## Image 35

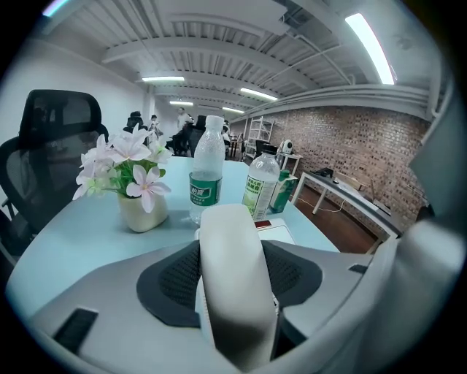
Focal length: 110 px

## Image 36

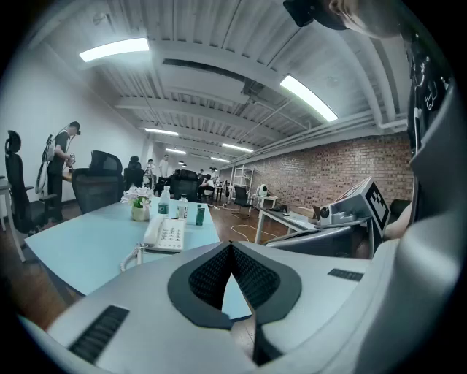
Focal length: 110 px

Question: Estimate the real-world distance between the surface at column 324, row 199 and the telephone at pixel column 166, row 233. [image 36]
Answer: 3.20 m.

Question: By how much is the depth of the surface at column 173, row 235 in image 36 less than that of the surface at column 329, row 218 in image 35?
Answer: 1.21 m.

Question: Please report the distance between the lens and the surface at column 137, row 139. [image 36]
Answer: 3.31 m.

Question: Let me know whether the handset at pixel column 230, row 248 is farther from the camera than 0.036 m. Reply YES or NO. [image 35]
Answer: YES.

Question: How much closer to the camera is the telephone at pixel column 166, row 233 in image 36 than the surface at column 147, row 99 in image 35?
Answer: 2.43 m.

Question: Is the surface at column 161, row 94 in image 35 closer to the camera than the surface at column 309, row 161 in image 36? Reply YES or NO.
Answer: NO.

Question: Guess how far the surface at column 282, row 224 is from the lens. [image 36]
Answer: 3.16 m.

